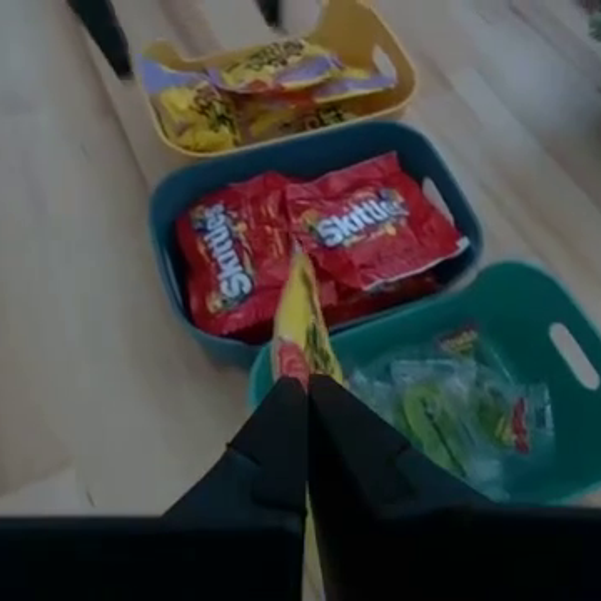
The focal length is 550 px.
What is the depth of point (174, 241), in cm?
29.1
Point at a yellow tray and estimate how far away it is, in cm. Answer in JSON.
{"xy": [353, 32], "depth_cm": 34.8}
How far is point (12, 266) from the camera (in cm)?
33.1
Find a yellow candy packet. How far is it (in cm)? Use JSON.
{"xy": [196, 111], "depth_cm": 31.1}
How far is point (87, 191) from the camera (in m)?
0.355
